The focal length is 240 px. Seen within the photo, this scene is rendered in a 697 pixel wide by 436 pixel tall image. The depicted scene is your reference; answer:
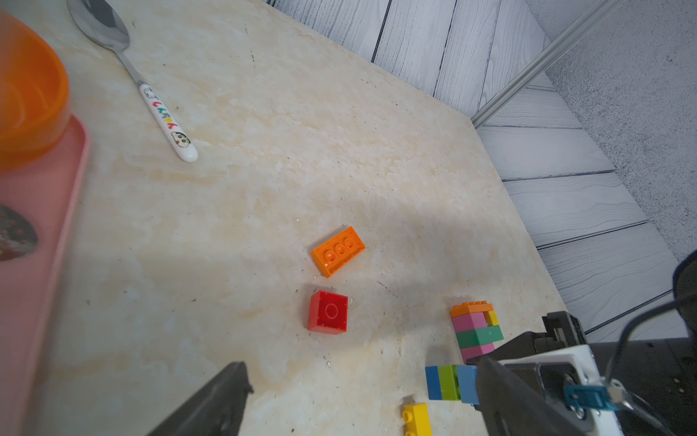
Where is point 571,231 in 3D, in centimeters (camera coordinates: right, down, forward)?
(55.6, 0.1, 63.3)

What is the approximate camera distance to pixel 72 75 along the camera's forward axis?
0.206m

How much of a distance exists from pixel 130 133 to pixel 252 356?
210 millimetres

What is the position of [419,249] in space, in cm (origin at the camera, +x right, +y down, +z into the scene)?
(9.5, 2.7, 37.0)

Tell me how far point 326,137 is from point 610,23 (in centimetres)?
78.7

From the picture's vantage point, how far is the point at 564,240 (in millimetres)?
640

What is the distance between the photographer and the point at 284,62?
0.378 meters

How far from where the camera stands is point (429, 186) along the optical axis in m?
0.468

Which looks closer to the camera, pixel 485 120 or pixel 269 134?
pixel 269 134

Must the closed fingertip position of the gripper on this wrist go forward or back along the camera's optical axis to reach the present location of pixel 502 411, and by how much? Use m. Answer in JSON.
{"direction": "back", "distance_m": 0.019}

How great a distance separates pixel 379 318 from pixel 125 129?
0.296m

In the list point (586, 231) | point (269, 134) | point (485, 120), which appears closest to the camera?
point (269, 134)

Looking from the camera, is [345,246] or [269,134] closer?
[345,246]

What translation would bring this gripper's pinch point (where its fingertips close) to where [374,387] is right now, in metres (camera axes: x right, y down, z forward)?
(0.017, 0.094, 0.146)

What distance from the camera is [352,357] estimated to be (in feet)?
0.794

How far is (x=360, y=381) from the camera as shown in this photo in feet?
0.776

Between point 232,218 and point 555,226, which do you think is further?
point 555,226

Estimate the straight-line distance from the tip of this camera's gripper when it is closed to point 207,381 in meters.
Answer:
0.142

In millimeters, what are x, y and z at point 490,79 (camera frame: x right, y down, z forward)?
(403, -427, 732)

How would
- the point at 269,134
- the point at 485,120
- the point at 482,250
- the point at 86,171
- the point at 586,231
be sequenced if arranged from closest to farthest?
the point at 86,171 → the point at 269,134 → the point at 482,250 → the point at 586,231 → the point at 485,120

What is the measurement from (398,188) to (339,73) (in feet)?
0.793

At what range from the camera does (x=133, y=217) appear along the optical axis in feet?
0.622

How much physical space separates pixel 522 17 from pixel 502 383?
85.1 centimetres

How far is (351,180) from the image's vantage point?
350 mm

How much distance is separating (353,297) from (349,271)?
1.11 inches

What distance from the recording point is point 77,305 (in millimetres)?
154

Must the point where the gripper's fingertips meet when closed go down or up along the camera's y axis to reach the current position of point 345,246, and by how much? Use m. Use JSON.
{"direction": "up", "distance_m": 0.033}
